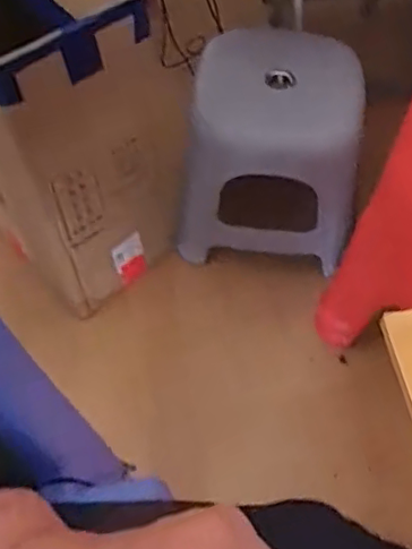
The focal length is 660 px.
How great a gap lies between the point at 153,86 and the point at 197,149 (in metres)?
0.204

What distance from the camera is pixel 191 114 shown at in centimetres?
104.8

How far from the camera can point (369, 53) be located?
163.5 centimetres

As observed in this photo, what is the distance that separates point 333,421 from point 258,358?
0.579ft

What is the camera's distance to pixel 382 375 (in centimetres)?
101.9

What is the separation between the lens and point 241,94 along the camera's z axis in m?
1.031

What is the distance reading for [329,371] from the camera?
1076 millimetres

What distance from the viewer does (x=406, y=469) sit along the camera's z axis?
3.104ft

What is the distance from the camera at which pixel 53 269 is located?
1053 mm

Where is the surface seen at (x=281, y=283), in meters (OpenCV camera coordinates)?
(0.132, 0.013, 1.136)

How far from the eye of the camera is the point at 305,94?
1.009 m

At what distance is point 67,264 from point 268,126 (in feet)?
1.212

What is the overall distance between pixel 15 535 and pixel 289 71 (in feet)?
2.930

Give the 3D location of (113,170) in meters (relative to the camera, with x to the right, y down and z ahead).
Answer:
(-0.123, -0.145, 0.923)

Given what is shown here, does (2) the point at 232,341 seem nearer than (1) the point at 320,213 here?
No

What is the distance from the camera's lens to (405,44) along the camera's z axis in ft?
5.096

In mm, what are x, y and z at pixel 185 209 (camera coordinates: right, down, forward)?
(-31, -109, 1100)

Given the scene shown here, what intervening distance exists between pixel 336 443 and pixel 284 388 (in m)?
0.129

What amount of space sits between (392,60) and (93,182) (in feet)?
3.352
